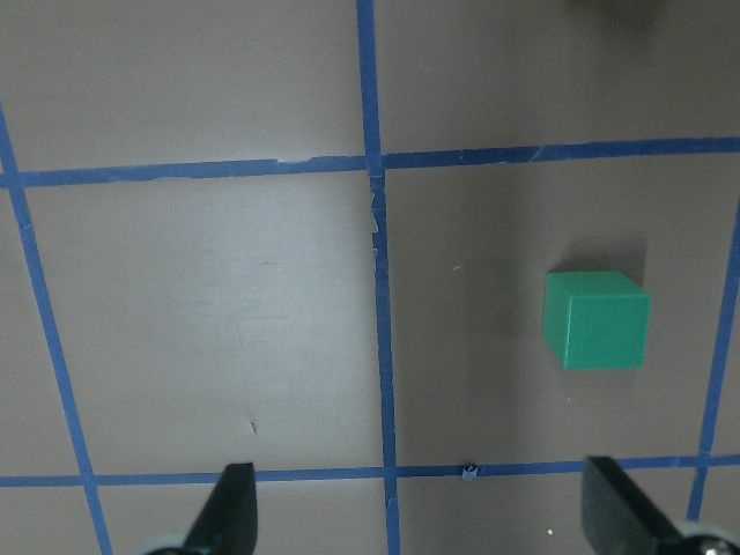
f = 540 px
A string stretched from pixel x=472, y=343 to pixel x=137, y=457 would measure 0.276 m.
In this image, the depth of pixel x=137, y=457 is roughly 0.421 m.
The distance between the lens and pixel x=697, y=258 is 0.362 m.
